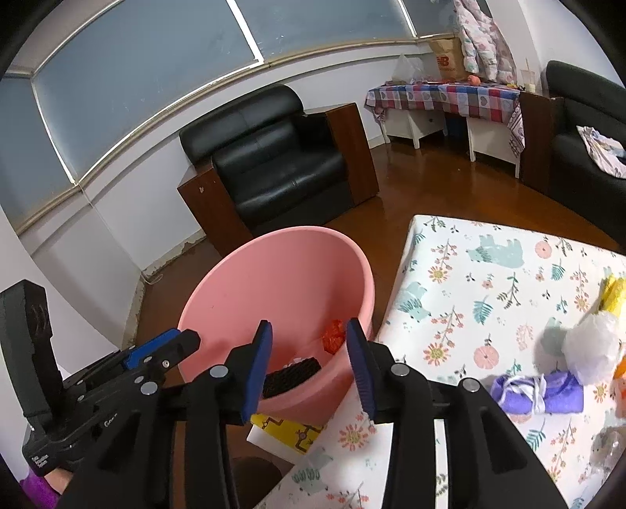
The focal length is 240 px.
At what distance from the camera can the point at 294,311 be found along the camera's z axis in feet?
1.24

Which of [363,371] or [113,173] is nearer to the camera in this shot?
[363,371]

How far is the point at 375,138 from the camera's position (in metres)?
1.87

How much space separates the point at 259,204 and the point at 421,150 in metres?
1.36

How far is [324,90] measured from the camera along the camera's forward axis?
4.841ft

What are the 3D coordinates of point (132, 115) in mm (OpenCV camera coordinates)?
(-1188, -997, 1031)

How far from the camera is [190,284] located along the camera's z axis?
132.5 cm

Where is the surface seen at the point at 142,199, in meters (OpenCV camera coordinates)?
(-1.205, -0.469, 1.366)

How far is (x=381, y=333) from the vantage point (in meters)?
0.19

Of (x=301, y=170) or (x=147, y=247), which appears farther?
(x=147, y=247)

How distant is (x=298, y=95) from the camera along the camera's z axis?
1433mm

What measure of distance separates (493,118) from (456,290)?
4.490 ft

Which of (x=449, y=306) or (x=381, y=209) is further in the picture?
(x=381, y=209)

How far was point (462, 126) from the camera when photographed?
57.47 inches

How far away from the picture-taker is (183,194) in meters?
0.86

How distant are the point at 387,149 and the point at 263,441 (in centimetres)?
204.4

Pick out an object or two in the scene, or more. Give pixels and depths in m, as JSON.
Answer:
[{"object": "floral-clothed table", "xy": [490, 282], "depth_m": 0.185}]

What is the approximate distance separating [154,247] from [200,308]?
170.0 cm
